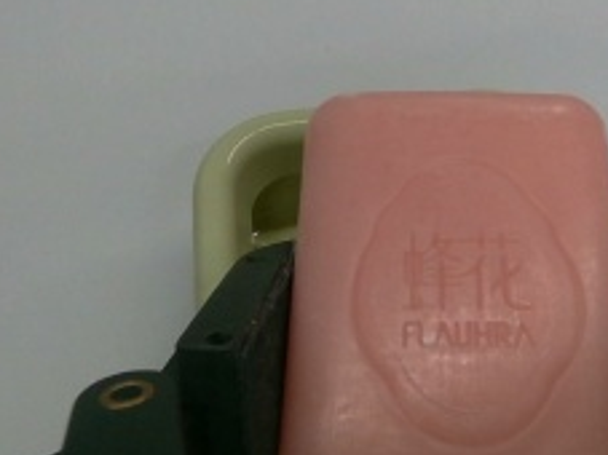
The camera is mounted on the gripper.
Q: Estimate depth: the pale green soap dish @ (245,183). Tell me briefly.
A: The camera is 0.133 m from the pale green soap dish @ (245,183).
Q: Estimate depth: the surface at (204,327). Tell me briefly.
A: The camera is 0.073 m from the surface at (204,327).
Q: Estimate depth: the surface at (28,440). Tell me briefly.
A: The camera is 0.137 m from the surface at (28,440).
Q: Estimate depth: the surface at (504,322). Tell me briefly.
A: The camera is 0.071 m from the surface at (504,322).
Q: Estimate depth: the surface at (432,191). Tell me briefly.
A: The camera is 0.080 m from the surface at (432,191).
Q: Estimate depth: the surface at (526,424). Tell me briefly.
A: The camera is 0.066 m from the surface at (526,424).
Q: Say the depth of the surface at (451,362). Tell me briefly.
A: 0.070 m from the camera.
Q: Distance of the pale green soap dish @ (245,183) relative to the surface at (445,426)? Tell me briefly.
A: About 0.080 m, straight-line.
